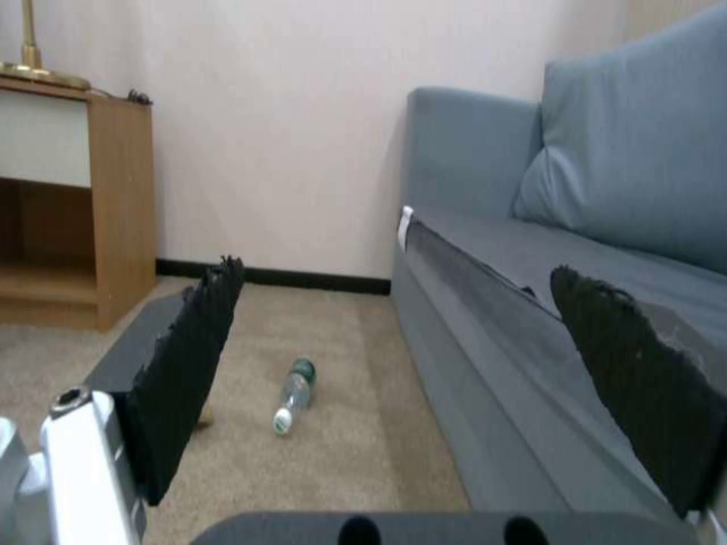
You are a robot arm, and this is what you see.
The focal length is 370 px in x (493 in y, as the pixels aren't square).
- distance camera the surface at (x=232, y=129)
- About 124.2 centimeters.
- If you measured from the camera, would the surface at (x=540, y=496) or the surface at (x=719, y=231) be closer?
- The surface at (x=540, y=496) is closer.
- The surface at (x=560, y=447) closer than 20 centimeters to the lens?
- no
- Need to know the nearer one: the surface at (x=200, y=170) or the surface at (x=482, y=331).
- Pretty sure it's the surface at (x=482, y=331).
- Estimate the camera's range to the surface at (x=497, y=151).
- It's 119.0 centimeters away.
- Let me check the distance from the surface at (x=232, y=129) to the surface at (x=560, y=447).
- Roughly 120.1 centimeters in a straight line.
- How far is it from the surface at (x=540, y=496) over to the surface at (x=200, y=170)?
- 122.5 centimeters or so.
